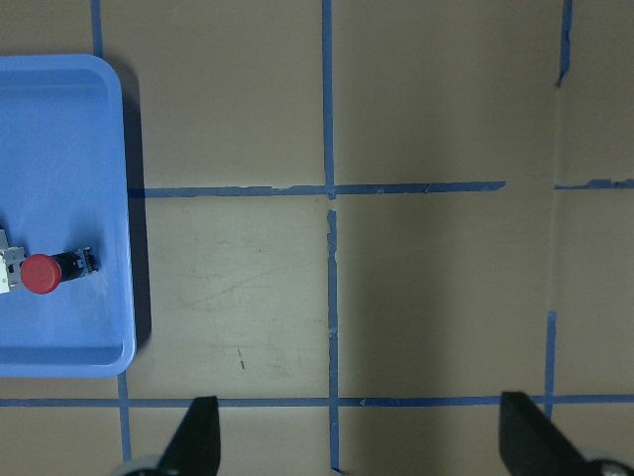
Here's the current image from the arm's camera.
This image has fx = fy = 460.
> How much distance separates the camera from the button?
approx. 434 millimetres
> How wide is the button, so I know how far to open the claw?
approx. 40 millimetres
